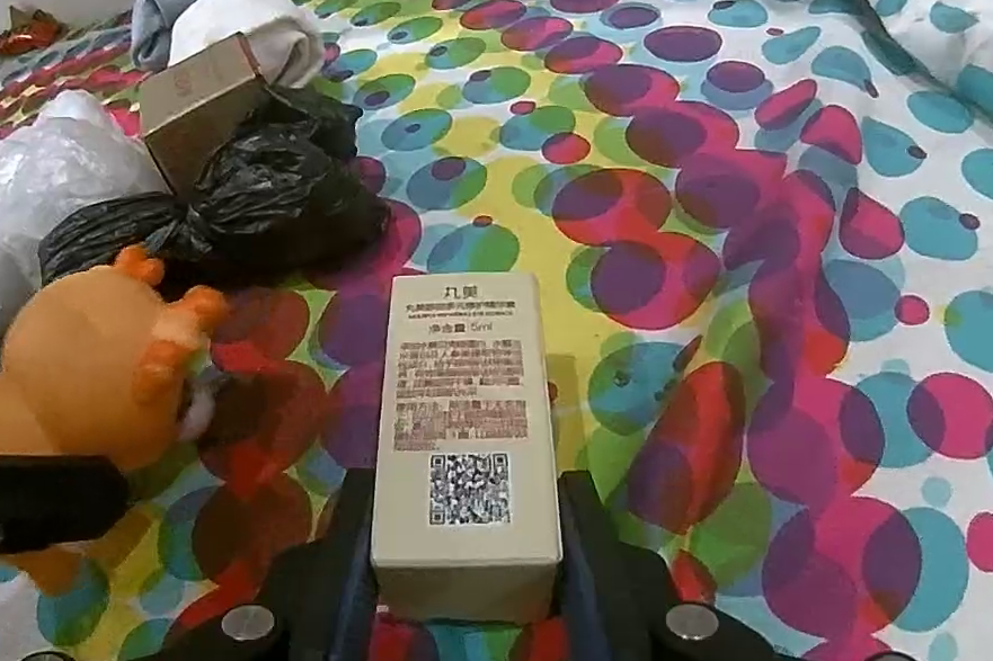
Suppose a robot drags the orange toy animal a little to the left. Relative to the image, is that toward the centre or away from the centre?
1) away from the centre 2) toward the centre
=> 1
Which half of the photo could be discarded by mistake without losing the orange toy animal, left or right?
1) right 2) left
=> 1
